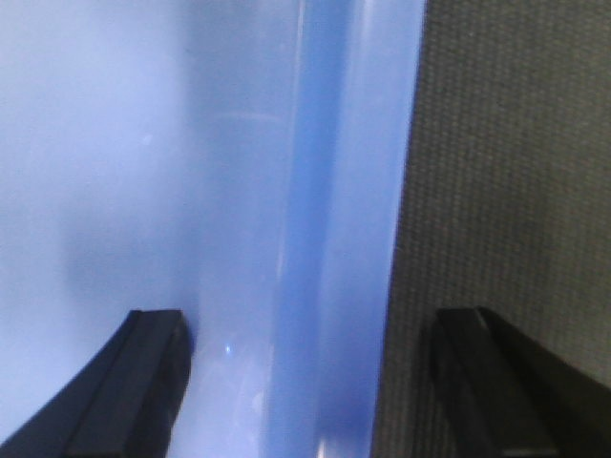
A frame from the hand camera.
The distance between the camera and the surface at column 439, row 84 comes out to 12 cm.
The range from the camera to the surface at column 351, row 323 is 10 cm.
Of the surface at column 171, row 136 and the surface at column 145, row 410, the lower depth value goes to the surface at column 145, row 410.
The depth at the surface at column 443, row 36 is 12 cm.
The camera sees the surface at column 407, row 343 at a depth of 14 cm.
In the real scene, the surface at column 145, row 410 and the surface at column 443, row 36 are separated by 11 cm, point to point.
